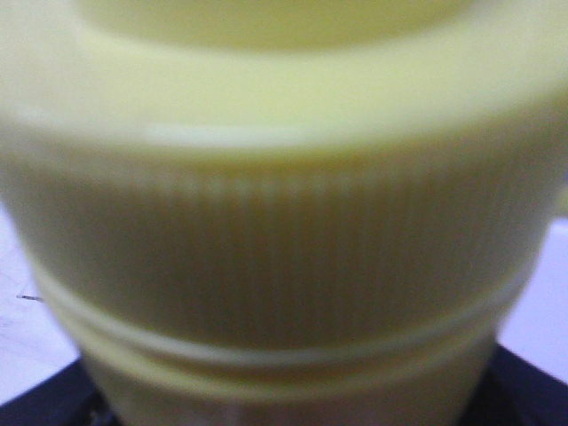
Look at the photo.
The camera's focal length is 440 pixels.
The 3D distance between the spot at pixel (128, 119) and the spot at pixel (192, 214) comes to 88 mm.
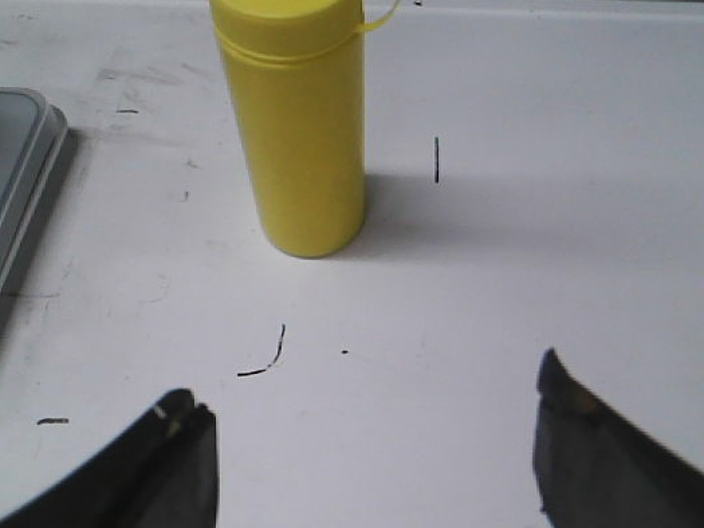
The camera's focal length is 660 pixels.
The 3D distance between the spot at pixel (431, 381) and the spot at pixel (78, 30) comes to 369 mm.
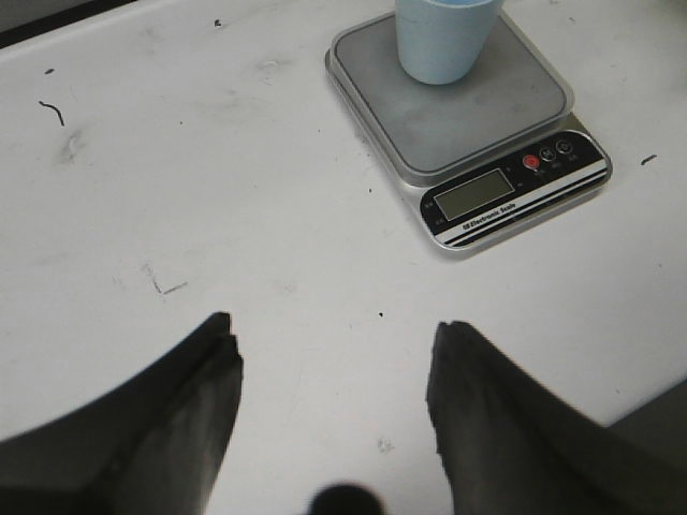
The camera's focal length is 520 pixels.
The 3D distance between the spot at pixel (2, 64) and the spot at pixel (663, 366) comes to 560 mm.
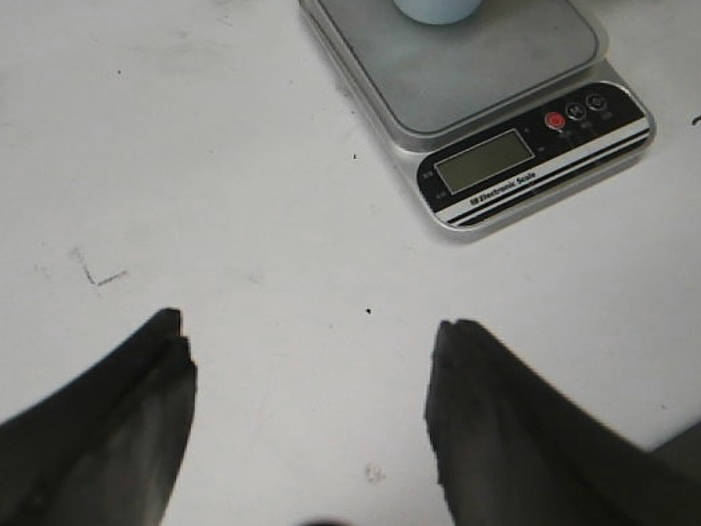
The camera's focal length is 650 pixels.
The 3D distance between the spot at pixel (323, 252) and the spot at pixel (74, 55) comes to 215 mm.
